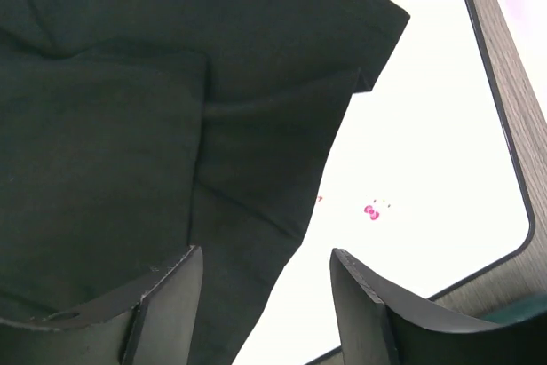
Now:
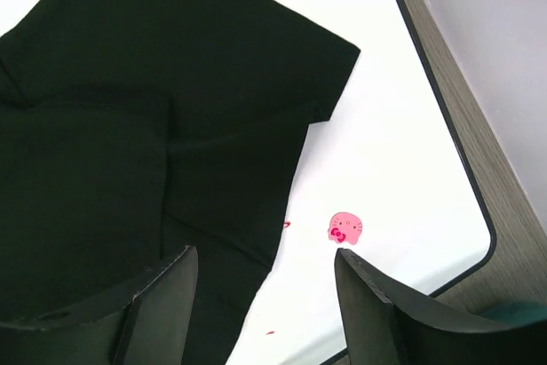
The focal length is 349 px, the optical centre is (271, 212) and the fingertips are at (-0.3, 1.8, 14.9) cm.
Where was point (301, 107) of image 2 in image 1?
[345, 74]
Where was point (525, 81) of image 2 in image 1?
out of view
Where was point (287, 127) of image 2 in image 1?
[328, 95]
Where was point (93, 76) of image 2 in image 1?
[129, 30]
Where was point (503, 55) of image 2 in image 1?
out of view
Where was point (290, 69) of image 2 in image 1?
[335, 32]
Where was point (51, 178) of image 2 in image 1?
[82, 136]
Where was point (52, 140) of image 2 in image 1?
[85, 96]
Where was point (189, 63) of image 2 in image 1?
[230, 21]
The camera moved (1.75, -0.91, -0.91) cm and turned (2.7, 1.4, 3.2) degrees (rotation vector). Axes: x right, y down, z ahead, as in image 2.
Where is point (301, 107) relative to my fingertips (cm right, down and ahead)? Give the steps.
In image 1: (345, 74)
Lens distortion: small
Without the rotation = (345, 74) rotated by (-2.7, -1.4, -3.2) degrees = (328, 90)
Shift in x = 328 - 301 = 27 px
Pixels from centre = 328 - 271 = 57 px
Depth = (focal length * move right - pixels from centre * move ahead) / shift = (349 * 1.75 - 57 * (-0.91)) / 27 = (610.75 - (-51.87)) / 27 = 662.62 / 27 = 24.5 cm
Right of the camera = (x - centre x) * depth / focal length = (301 - 271) * 24.5 / 349 = 2.1 cm
Down from the camera = (y - centre y) * depth / focal length = (107 - 212) * 24.5 / 349 = -7.4 cm
From the fingertips = (right, down, depth) - fingertips = (2.1, -7.4, 24.5) - (-0.3, 1.8, 14.9) = (2.4, -9.2, 9.6) cm
Between the fingers? no
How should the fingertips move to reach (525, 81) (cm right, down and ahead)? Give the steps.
In image 1: out of view, so can't triangulate
Estimated depth ≈ 25.2 cm
Right of the camera ≈ 18.6 cm
Down from the camera ≈ -9.6 cm
From the fingertips = (right, down, depth) - fingertips = (18.6, -9.6, 25.2) - (-0.3, 1.8, 14.9) = (18.9, -11.4, 10.3) cm
Between the fingers? no
